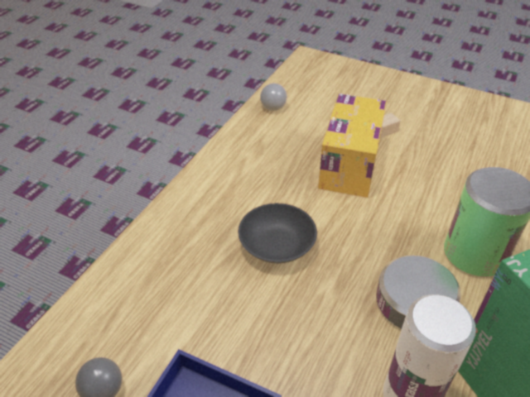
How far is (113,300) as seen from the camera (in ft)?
1.975

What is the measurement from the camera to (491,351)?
1.574 feet

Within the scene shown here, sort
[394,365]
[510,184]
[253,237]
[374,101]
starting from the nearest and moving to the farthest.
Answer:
1. [394,365]
2. [510,184]
3. [253,237]
4. [374,101]

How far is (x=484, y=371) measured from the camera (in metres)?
0.498

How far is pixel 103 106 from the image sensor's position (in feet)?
6.310

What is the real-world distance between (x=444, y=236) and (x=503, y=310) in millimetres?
229

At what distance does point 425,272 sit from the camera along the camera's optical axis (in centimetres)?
58.7

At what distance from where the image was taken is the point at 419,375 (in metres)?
0.445

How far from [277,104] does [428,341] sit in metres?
0.504

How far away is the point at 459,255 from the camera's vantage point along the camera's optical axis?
61.8 centimetres

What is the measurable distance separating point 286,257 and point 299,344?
0.370 ft

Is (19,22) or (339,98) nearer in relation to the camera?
(339,98)

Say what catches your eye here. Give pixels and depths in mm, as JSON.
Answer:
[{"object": "bowl", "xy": [277, 232], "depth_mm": 670}]

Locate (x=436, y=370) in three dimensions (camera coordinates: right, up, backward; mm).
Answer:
(137, -138, -433)

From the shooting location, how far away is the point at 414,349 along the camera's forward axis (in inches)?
16.95

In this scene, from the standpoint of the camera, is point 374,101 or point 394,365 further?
point 374,101

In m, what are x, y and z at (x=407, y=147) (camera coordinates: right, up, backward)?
(0.208, 0.075, -0.796)

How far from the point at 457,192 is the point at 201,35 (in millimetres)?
1787
